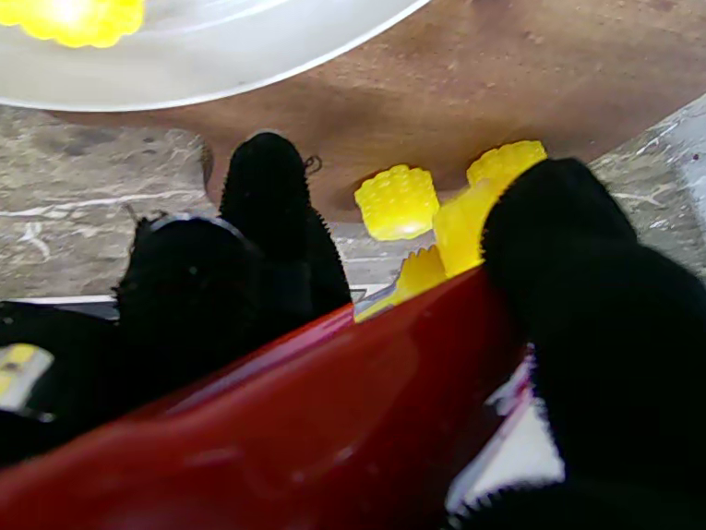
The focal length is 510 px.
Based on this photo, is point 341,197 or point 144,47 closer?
point 144,47

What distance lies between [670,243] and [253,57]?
25.20 inches

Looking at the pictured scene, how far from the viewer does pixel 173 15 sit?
17.1 cm

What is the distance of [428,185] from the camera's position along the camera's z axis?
32.7cm

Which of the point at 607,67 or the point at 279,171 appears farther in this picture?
the point at 607,67

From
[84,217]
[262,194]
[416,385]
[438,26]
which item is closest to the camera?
[416,385]

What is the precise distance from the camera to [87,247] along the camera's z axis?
361 mm

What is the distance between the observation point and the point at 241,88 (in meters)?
0.181

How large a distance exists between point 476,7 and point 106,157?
19.3 centimetres

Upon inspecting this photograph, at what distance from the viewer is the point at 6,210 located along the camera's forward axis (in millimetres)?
283

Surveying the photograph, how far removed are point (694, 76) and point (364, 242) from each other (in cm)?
26.6

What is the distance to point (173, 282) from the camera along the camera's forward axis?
75 millimetres

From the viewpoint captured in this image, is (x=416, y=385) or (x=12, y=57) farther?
(x=12, y=57)

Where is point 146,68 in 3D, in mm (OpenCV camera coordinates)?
(-75, -72, 173)

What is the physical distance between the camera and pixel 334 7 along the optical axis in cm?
17.4

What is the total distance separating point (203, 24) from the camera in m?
0.175

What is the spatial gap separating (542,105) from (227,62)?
184 millimetres

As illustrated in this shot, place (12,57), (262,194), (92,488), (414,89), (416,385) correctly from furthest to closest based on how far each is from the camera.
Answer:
(414,89) → (12,57) → (262,194) → (416,385) → (92,488)

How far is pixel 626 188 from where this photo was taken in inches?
18.47

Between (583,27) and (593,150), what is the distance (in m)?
0.140

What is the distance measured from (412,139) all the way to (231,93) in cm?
14.0

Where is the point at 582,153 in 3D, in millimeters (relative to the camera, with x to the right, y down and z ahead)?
(146, -72, 360)

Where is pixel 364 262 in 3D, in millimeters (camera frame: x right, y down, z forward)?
(10, -3, 545)
